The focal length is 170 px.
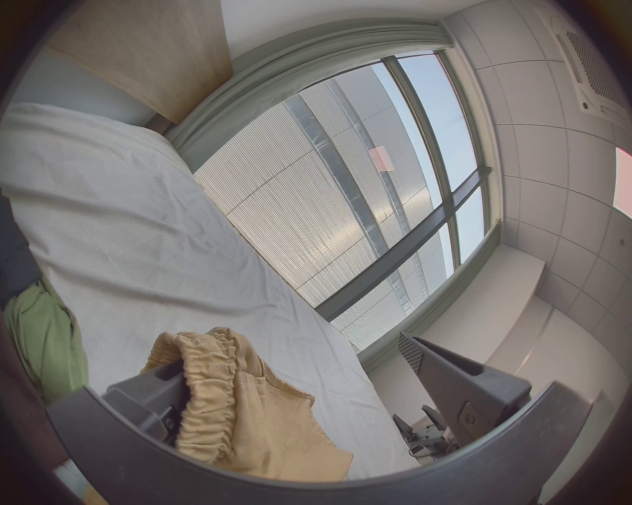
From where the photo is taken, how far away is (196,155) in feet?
2.225

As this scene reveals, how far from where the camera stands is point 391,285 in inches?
57.86

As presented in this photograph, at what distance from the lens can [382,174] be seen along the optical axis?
45.87 inches

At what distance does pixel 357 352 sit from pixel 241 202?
5.839ft

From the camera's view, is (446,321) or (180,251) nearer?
(180,251)

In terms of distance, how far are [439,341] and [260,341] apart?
209.0 cm

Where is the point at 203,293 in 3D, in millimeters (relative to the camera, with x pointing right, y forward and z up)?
(-253, 335, -92)

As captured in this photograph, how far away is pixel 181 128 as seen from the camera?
585mm

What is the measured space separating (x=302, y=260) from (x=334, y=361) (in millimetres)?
684

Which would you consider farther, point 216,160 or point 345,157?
point 345,157

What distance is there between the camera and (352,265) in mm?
1367

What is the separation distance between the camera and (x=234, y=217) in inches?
37.50

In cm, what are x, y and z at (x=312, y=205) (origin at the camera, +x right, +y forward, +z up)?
(-1.9, 108.7, 30.8)

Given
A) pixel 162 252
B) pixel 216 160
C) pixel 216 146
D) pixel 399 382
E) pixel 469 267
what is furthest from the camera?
pixel 469 267

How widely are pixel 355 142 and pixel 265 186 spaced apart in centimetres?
67.5

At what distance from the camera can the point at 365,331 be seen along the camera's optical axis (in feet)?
5.170

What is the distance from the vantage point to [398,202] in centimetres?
129.2

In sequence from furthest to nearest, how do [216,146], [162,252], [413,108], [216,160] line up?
[413,108]
[216,160]
[216,146]
[162,252]

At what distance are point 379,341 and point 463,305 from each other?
1.211 meters

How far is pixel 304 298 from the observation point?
52.44 inches

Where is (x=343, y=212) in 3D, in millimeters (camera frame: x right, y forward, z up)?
(195, 1173, 285)

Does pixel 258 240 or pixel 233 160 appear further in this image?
pixel 258 240

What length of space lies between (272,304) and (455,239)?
205.5 cm
